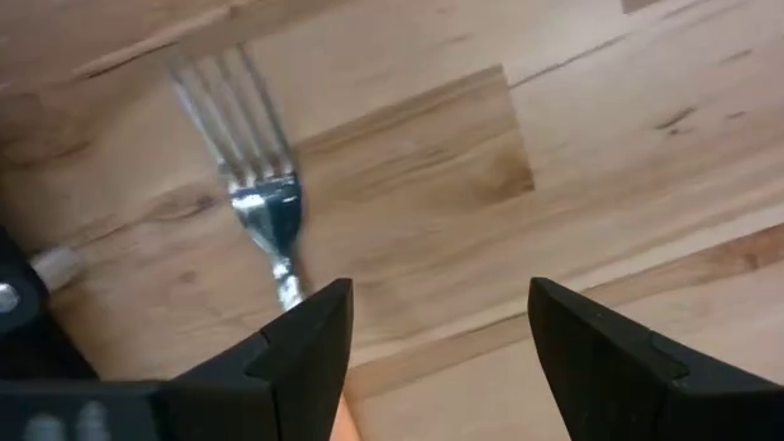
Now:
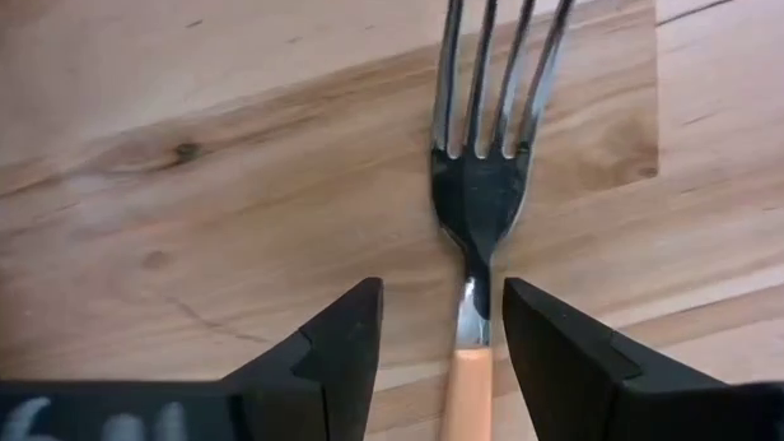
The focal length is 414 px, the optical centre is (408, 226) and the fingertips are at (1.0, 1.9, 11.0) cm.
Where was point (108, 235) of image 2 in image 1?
[159, 261]
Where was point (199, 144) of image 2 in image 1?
[212, 197]
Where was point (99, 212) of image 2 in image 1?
[154, 246]
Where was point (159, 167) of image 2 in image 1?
[190, 213]
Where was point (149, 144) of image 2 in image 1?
[182, 199]
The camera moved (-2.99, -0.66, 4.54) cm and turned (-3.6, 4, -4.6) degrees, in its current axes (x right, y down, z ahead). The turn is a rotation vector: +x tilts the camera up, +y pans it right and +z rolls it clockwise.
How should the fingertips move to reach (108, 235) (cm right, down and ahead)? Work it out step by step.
Match in image 1: (159, 261)
Lens distortion: small
With the camera's turn undone = (159, 261) rotated by (3.6, -4, 4.6) degrees = (117, 214)
Parallax in y = 214 − 235 = -21 px
Pixels from centre = 214 − 226 = -12 px
Depth = (focal length × move down − pixels from centre × move ahead) ÷ parallax = (414 × (-0.66) − (-12) × 4.54) ÷ (-21) = (-273.24 − (-54.48)) ÷ (-21) = -218.76 ÷ (-21) = 10.4 cm
Right of the camera = (x − centre x) × depth ÷ focal length = (108 − 408) × 10.4 ÷ 414 = -7.5 cm
Down from the camera = (y − centre y) × depth ÷ focal length = (235 − 226) × 10.4 ÷ 414 = 0.2 cm
From the fingertips = (right, down, depth) − fingertips = (-7.5, 0.2, 10.4) − (1.0, 1.9, 11.0) = (-8.5, -1.7, -0.6) cm
Between the fingers? no
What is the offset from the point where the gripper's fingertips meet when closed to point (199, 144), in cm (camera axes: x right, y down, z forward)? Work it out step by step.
Match in image 1: (212, 197)
Lens distortion: small
With the camera's turn undone = (212, 197) rotated by (3.6, -4, 4.6) degrees = (178, 152)
Parallax in x = 178 − 199 = -21 px
Pixels from centre = 178 − 408 = -230 px
Depth = (focal length × move right − pixels from centre × move ahead) ÷ parallax = (414 × (-2.99) − (-230) × 4.54) ÷ (-21) = (-1237.86 − (-1044.2)) ÷ (-21) = -193.66 ÷ (-21) = 9.2 cm
Right of the camera = (x − centre x) × depth ÷ focal length = (199 − 408) × 9.2 ÷ 414 = -4.6 cm
Down from the camera = (y − centre y) × depth ÷ focal length = (144 − 226) × 9.2 ÷ 414 = -1.8 cm
From the fingertips = (right, down, depth) − fingertips = (-4.6, -1.8, 9.2) − (1.0, 1.9, 11.0) = (-5.6, -3.7, -1.8) cm
Between the fingers? no
